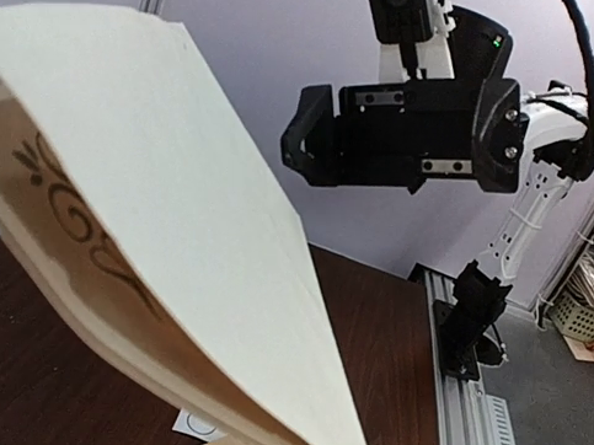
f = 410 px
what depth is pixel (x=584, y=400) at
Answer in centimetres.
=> 59.3
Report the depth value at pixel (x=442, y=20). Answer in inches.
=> 8.9
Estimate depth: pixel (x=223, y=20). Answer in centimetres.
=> 74.0
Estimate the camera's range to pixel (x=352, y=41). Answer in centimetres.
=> 70.9
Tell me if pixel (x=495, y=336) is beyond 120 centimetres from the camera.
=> no
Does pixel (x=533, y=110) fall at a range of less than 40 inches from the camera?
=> yes
